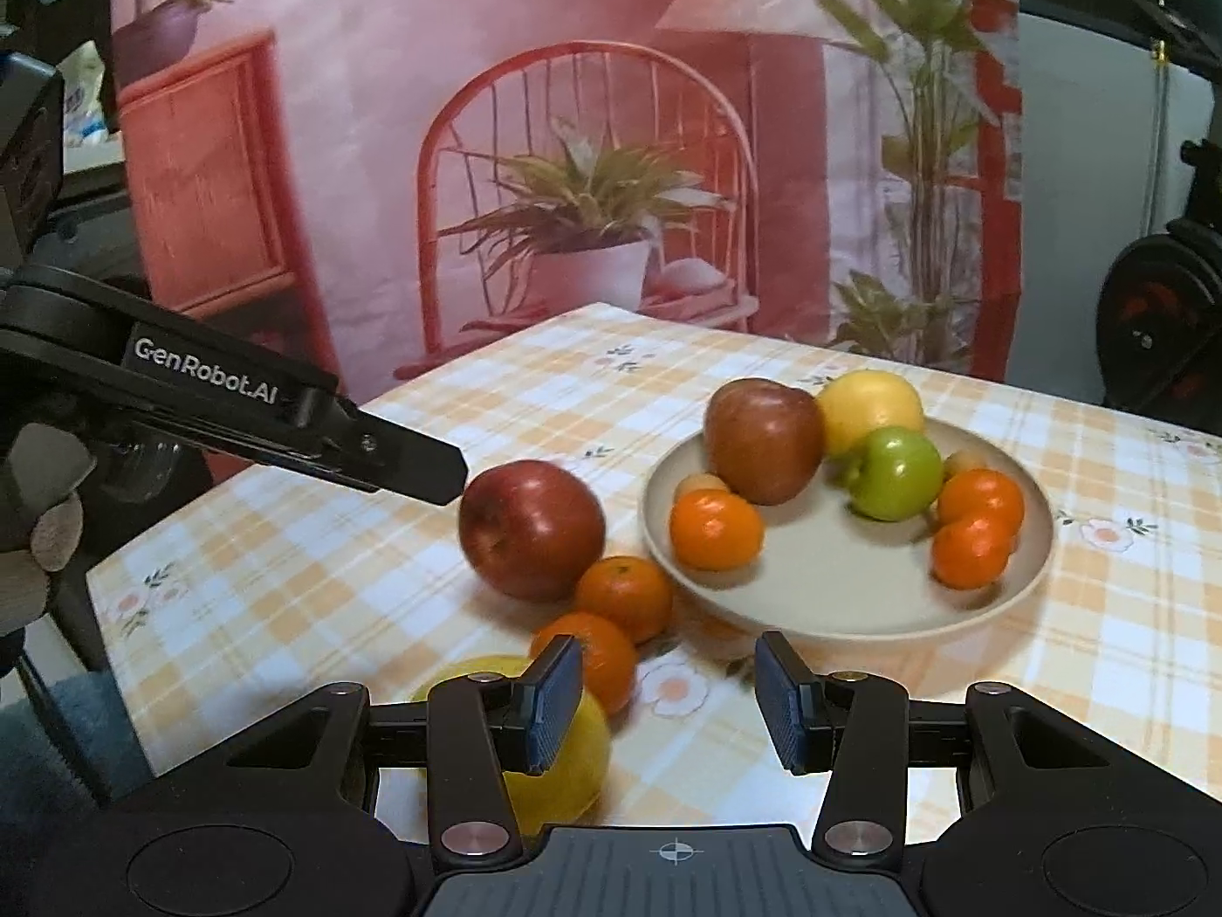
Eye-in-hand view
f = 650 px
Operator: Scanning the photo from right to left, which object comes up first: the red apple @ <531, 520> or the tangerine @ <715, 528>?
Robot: the tangerine
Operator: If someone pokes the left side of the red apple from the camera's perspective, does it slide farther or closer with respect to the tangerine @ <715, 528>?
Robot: closer
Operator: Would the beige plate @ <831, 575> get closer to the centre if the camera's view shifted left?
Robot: no
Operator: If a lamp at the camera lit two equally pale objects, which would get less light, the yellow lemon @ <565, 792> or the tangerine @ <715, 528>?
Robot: the tangerine
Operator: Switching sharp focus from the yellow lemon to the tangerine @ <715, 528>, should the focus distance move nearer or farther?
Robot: farther
